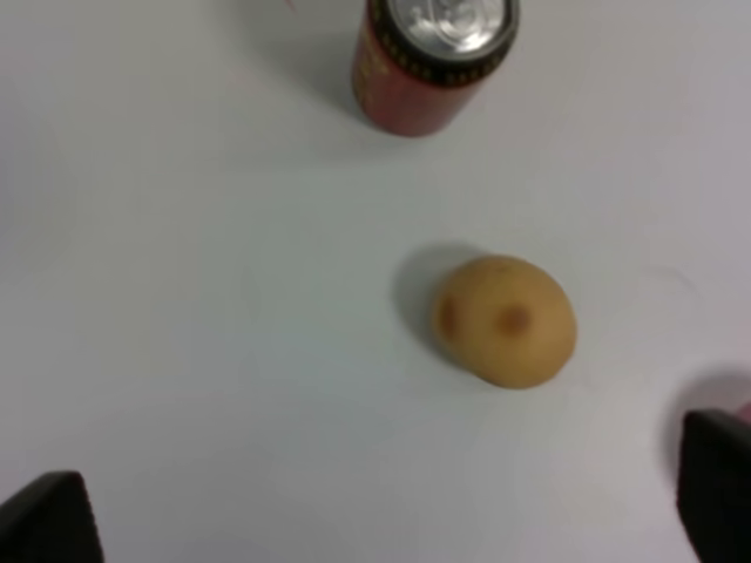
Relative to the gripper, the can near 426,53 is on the right.
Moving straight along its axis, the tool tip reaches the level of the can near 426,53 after 19.5 cm.
